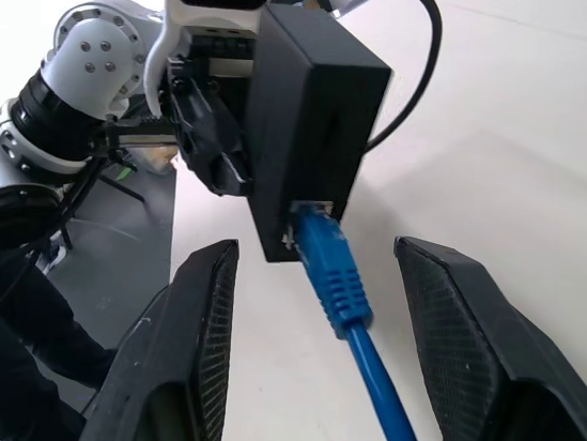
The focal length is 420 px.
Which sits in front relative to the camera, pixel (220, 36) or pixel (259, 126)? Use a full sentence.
Weighing pixel (220, 36) against pixel (259, 126) for camera distance, the nearer is pixel (259, 126).
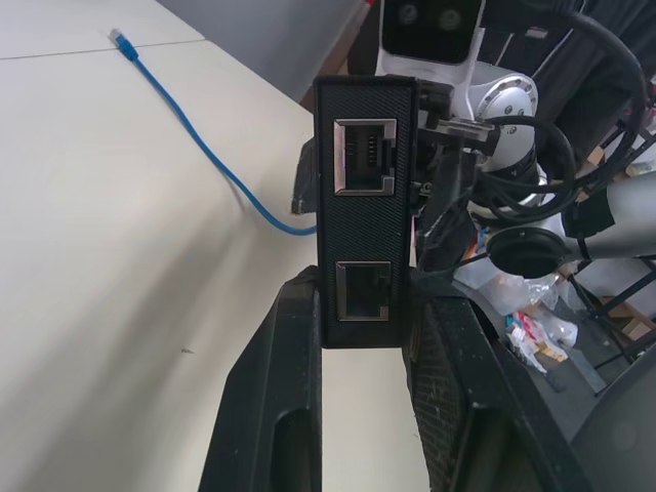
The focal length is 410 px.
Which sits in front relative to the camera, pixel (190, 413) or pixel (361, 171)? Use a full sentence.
Weighing pixel (190, 413) against pixel (361, 171) for camera distance, the nearer is pixel (361, 171).
